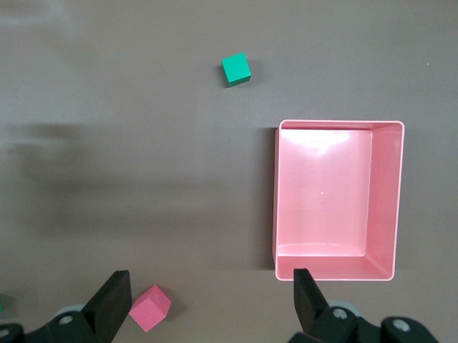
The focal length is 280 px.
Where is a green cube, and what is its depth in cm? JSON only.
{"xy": [236, 67], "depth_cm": 56.2}
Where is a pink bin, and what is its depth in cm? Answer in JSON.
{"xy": [338, 168], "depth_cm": 62.8}
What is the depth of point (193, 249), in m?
0.65
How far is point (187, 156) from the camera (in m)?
0.63
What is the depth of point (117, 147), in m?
0.63
